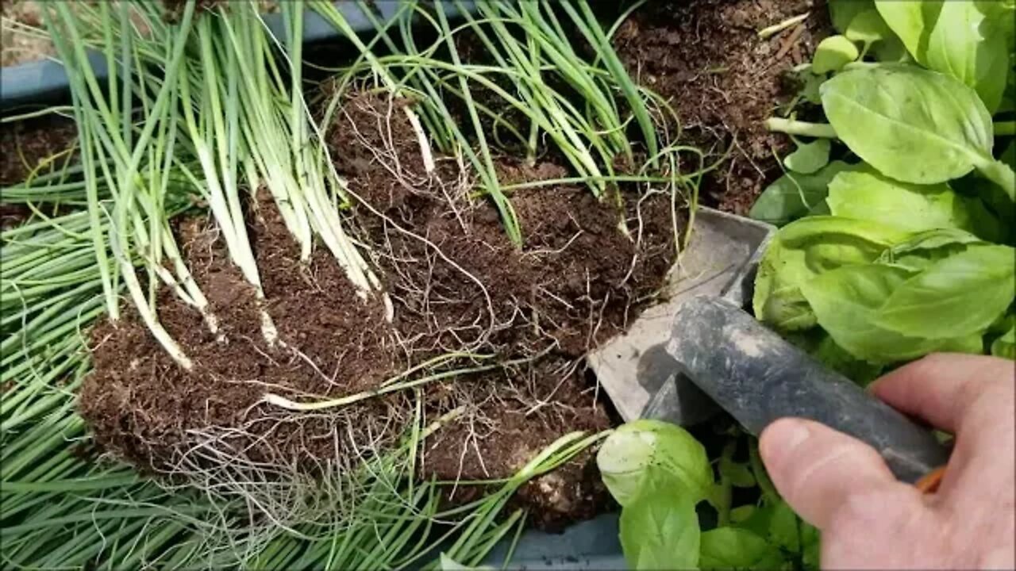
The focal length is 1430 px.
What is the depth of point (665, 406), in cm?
55.6
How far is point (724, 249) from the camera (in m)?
0.590
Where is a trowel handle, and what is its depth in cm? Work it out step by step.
Pixel: (790, 386)
Edge pixels: (674, 325), (944, 463)
Size in pixels = √((944 - 674)² + (463 - 325)²) = 303 px
Physical size ≈ 10.6 cm
Depth = focal length · physical size / size in pixels = 1430 · 10.6 / 303 = 50.0 cm
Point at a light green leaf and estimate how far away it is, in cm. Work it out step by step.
Pixel: (910, 122)
Edge pixels: (822, 91), (990, 151)
Size in pixels = √((990 - 822)² + (151 - 91)²) = 178 px
Physical size ≈ 6.2 cm
Depth = focal length · physical size / size in pixels = 1430 · 6.2 / 178 = 49.8 cm
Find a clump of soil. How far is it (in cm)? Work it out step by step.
Pixel: (430, 322)
Edge pixels: (84, 387), (666, 270)
Size in pixels = √((666 - 84)² + (387 - 270)²) = 594 px
Physical size ≈ 23.4 cm
Depth = focal length · physical size / size in pixels = 1430 · 23.4 / 594 = 56.3 cm
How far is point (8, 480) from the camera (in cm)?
55.7
